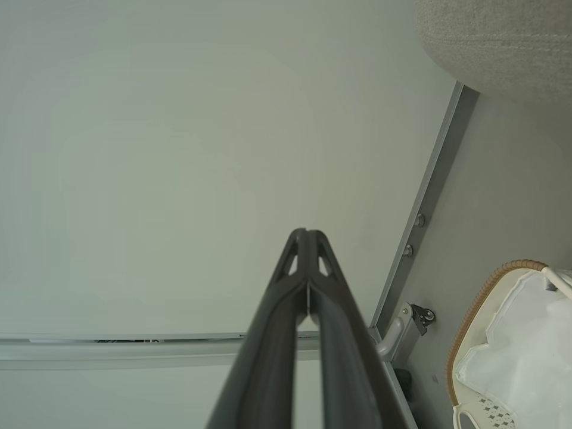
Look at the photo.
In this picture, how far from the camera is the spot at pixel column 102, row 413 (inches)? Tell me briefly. Looks like 25.5 inches.
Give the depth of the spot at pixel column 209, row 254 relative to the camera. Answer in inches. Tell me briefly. It's about 29.1 inches away.
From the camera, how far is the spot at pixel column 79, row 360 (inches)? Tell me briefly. About 29.5 inches from the camera.
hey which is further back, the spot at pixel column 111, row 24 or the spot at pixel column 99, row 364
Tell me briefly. Farther: the spot at pixel column 99, row 364
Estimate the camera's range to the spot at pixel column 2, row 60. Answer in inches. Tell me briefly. Roughly 19.2 inches from the viewpoint.
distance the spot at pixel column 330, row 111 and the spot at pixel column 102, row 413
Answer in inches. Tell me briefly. My estimate is 32.8 inches.
